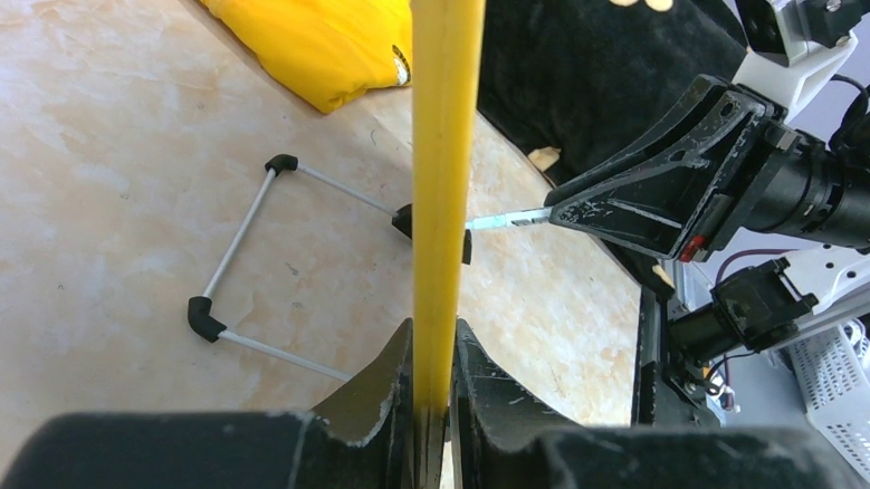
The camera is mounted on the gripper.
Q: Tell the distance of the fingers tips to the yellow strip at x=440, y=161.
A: Something like 9.4 centimetres.
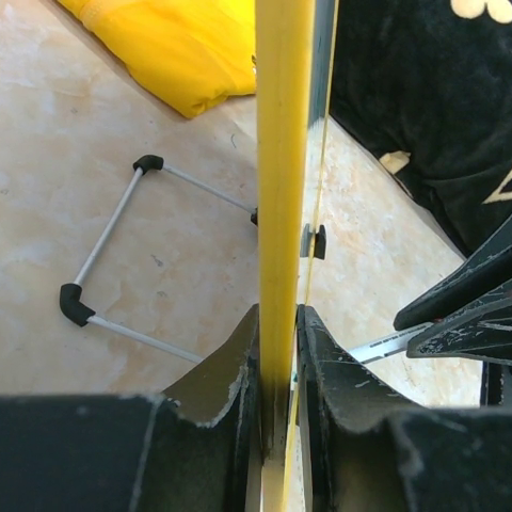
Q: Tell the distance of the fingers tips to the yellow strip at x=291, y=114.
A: Something like 9.2 centimetres.
